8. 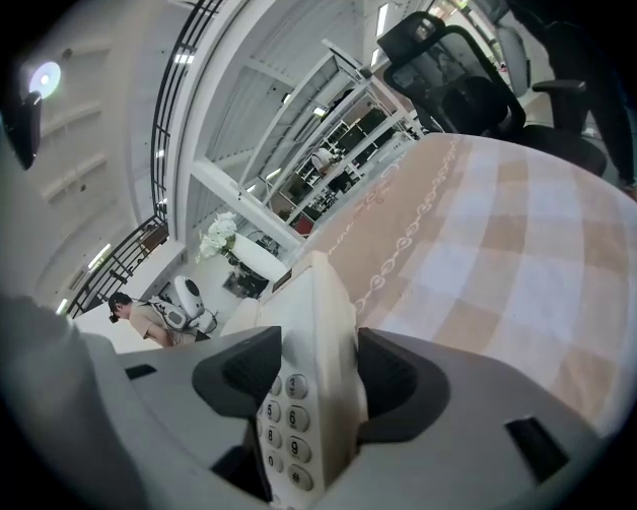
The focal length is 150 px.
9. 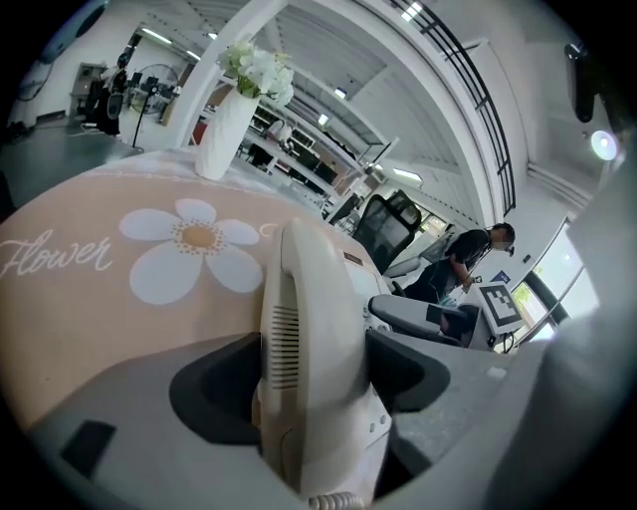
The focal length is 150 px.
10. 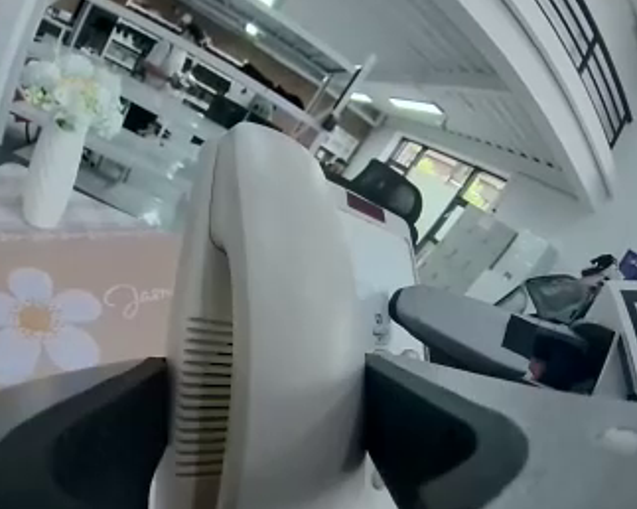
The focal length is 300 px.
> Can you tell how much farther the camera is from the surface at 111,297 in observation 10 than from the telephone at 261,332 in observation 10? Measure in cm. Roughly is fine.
Approximately 29 cm.
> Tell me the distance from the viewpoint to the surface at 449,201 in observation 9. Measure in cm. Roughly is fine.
Approximately 299 cm.
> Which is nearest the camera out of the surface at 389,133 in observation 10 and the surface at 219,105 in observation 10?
The surface at 219,105 in observation 10.
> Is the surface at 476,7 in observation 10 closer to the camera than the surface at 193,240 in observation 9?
No.
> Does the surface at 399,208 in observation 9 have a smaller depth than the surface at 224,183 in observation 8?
Yes.
